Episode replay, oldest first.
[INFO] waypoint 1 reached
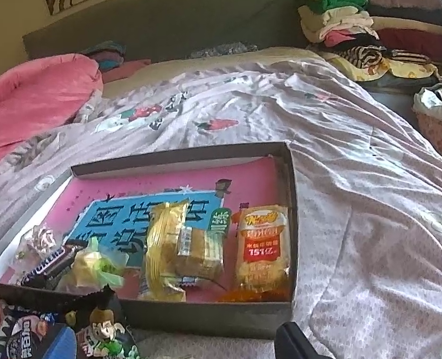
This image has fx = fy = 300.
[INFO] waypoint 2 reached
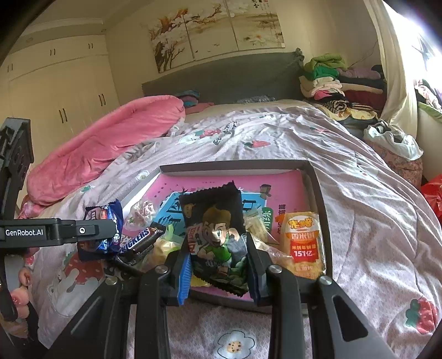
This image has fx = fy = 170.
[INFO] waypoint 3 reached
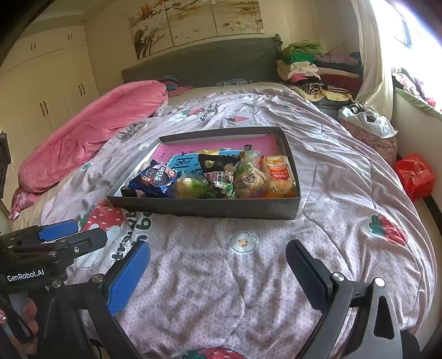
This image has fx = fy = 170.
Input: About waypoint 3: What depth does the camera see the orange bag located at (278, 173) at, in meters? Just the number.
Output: 0.225
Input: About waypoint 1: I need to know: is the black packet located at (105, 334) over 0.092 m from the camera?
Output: Yes.
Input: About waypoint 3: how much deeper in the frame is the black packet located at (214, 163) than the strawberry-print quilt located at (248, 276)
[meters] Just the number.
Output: 0.050
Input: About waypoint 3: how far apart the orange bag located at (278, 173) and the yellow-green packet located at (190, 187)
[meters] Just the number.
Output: 0.124
